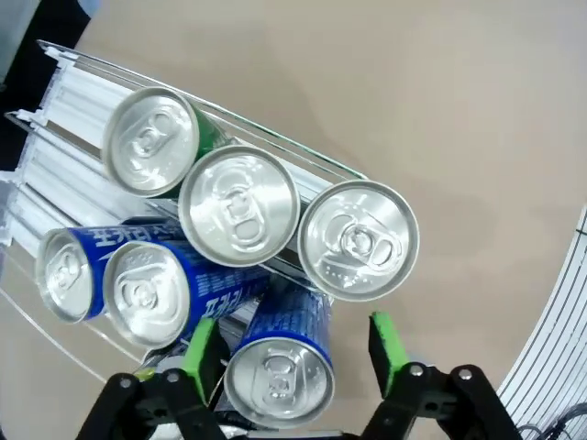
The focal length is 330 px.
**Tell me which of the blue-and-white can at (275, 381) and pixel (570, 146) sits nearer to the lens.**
the blue-and-white can at (275, 381)

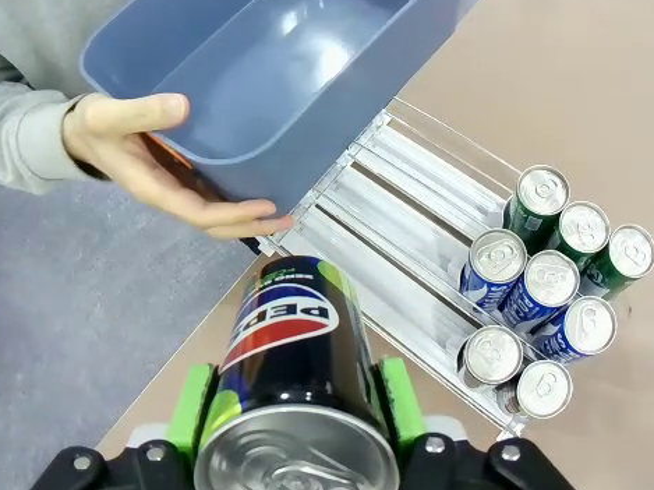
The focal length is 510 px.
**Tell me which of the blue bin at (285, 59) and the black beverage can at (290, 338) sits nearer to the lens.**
the black beverage can

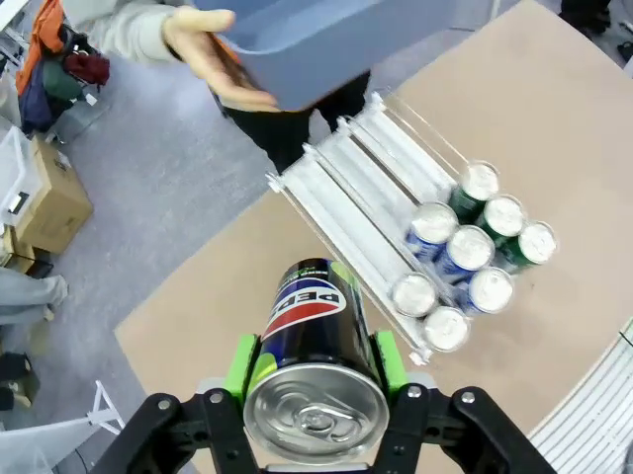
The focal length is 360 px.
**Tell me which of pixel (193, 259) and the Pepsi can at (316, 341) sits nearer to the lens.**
the Pepsi can at (316, 341)

